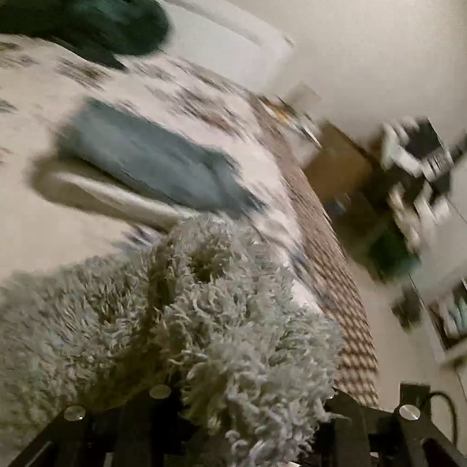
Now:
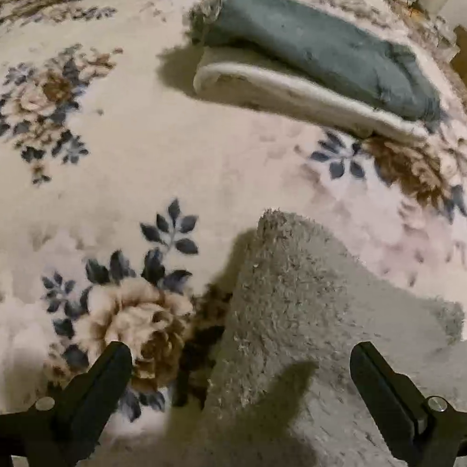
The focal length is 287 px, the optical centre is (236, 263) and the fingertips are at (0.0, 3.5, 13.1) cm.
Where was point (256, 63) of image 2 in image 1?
[89, 175]
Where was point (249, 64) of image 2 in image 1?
[84, 176]
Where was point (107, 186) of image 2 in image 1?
out of view
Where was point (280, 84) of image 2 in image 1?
[103, 192]
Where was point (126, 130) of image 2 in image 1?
out of view
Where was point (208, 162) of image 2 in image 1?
[45, 248]
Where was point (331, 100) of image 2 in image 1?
[140, 204]
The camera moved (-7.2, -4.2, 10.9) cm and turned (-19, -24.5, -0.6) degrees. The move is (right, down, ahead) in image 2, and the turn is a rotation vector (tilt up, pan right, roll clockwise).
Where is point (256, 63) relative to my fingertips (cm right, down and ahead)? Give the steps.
Match in image 1: (89, 175)
Lens distortion: too large to triangulate
Estimated depth ≈ 24.3 cm
Right of the camera ≈ 2.0 cm
Down from the camera ≈ -20.6 cm
Offset = (right, down, depth) − fingertips = (2.0, -20.6, 24.3) − (0.0, 3.5, 13.1) = (2.0, -24.1, 11.2) cm
Would closing now pinch that exact spot? no
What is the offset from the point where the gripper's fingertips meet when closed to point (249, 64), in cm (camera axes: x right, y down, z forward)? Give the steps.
Match in image 1: (84, 176)
Lens distortion: too large to triangulate
Estimated depth ≈ 24.1 cm
Right of the camera ≈ 1.3 cm
Down from the camera ≈ -20.2 cm
Offset = (right, down, depth) − fingertips = (1.3, -20.2, 24.1) − (0.0, 3.5, 13.1) = (1.3, -23.7, 11.0) cm
Would closing now pinch that exact spot? no
